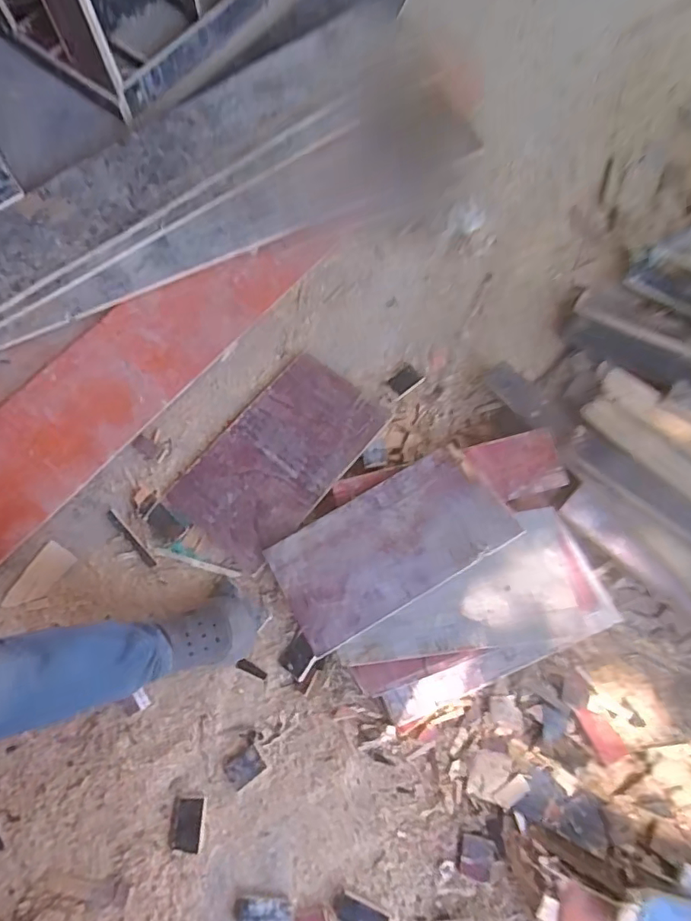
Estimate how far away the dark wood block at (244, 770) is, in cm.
97.2
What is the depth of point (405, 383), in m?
1.175
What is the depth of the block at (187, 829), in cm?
94.3
